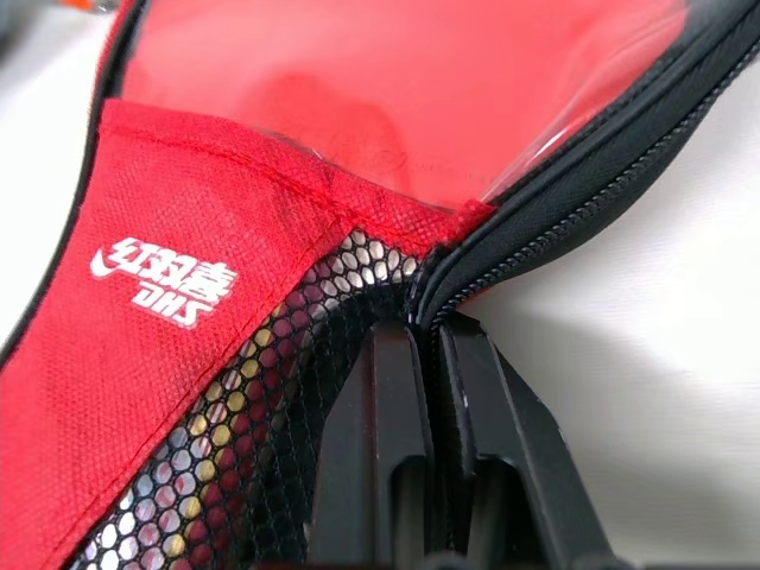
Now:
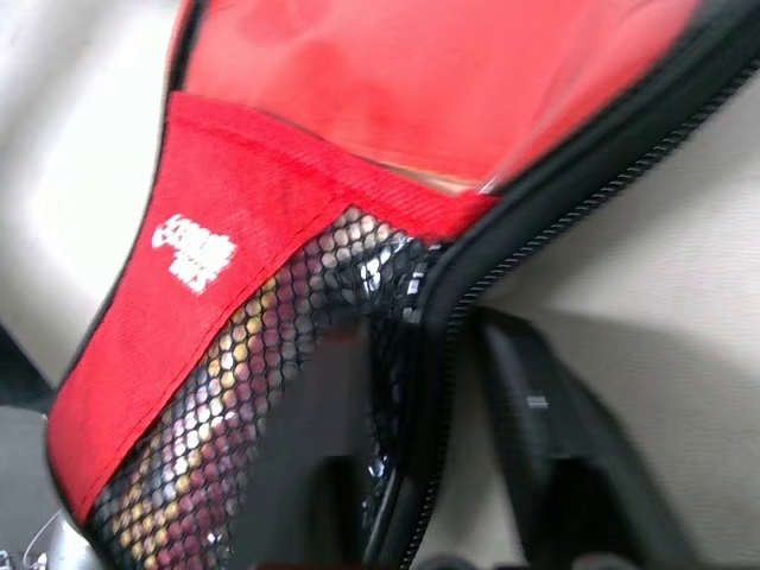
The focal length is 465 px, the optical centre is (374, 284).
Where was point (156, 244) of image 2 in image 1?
moved
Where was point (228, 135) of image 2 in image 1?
moved
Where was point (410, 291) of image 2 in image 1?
moved
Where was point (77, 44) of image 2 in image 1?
out of view
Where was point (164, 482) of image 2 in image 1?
out of view
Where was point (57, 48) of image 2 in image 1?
out of view
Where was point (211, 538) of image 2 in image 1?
out of view
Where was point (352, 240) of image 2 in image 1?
moved
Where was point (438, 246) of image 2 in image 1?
moved
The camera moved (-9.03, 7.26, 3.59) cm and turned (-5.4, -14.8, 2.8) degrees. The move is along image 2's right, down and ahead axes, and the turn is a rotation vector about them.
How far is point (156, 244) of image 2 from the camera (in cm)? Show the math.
Match in image 1: it moved, so can't triangulate
Depth ≈ 12.4 cm
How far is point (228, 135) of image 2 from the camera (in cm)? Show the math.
Match in image 1: it moved, so can't triangulate
Depth ≈ 12.0 cm
